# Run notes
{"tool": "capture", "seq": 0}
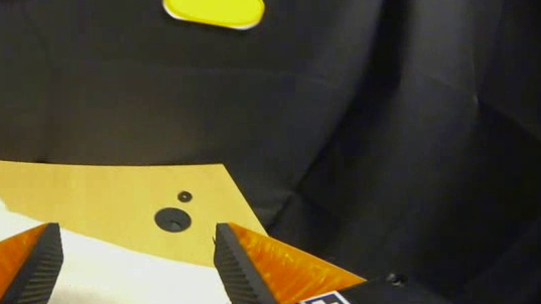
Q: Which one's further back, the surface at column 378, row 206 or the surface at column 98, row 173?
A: the surface at column 378, row 206
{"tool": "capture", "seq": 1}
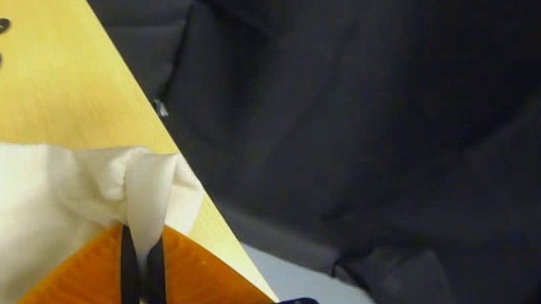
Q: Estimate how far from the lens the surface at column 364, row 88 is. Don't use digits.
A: fifty-one centimetres
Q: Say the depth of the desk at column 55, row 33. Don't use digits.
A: twenty-four centimetres
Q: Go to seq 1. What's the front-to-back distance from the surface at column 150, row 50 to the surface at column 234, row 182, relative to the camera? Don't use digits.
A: twenty-three centimetres
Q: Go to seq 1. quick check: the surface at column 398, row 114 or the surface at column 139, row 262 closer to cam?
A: the surface at column 139, row 262
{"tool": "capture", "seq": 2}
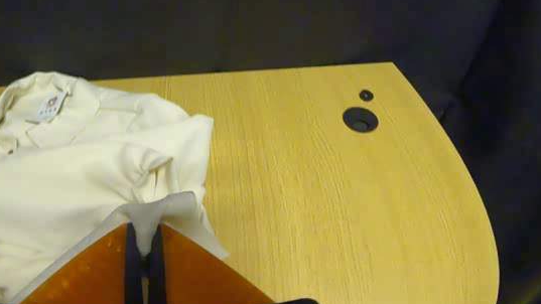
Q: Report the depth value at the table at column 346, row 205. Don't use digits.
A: thirty-eight centimetres
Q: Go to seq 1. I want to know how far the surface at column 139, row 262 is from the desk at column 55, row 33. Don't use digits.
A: twenty-seven centimetres
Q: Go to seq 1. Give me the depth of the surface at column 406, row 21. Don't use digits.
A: forty-one centimetres
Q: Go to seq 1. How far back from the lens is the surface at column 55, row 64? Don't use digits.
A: twenty-two centimetres
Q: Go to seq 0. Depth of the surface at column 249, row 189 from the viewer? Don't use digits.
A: seventy-five centimetres
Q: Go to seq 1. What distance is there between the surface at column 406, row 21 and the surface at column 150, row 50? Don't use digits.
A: forty-five centimetres
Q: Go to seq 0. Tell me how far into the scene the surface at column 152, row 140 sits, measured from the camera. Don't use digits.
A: fifty-one centimetres
